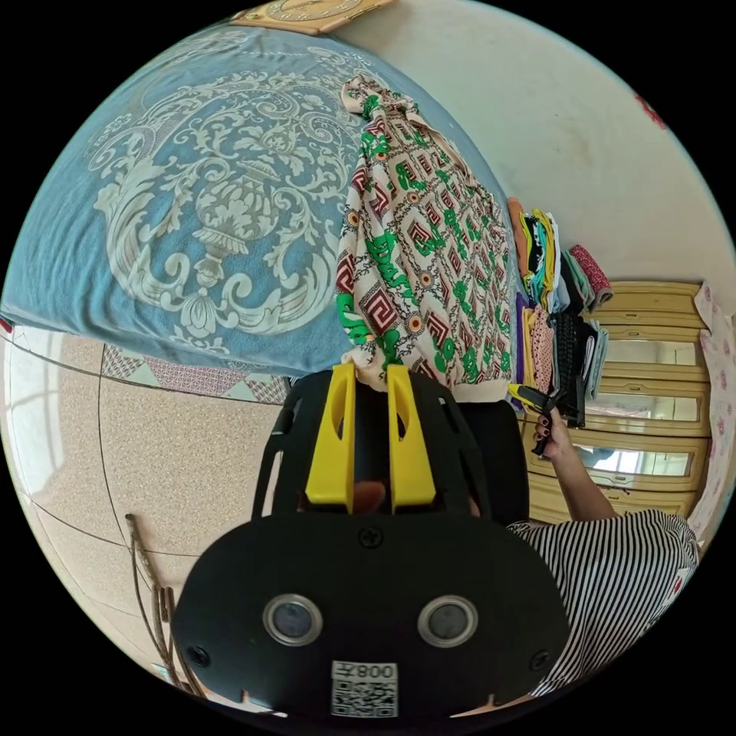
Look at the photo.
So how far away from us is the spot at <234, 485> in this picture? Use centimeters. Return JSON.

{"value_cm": 58.0}

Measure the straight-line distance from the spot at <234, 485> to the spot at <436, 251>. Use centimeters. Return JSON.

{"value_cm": 84.4}

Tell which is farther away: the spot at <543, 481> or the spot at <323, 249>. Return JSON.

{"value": "spot at <543, 481>"}

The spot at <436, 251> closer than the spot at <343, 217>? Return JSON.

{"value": false}

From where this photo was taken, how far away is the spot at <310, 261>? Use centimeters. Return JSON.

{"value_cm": 16.2}

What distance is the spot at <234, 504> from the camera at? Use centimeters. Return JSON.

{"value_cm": 57.6}

